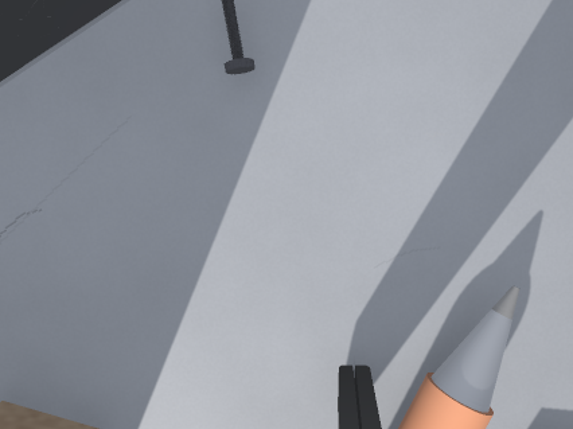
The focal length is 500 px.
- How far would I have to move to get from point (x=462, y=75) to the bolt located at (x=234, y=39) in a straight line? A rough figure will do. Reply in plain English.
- From point (x=462, y=75) to the bolt located at (x=234, y=39) it is 6cm.
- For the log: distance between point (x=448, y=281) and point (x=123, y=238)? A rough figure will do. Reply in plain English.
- A string stretched from point (x=448, y=281) to point (x=123, y=238) would measure 9cm.
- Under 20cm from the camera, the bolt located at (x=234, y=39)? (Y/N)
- Y
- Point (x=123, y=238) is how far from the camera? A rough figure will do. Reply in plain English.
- Looking through the camera, point (x=123, y=238) is about 13cm away.
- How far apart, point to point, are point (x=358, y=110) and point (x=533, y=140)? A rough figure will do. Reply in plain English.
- Measured point to point, point (x=358, y=110) and point (x=533, y=140) are 5cm apart.
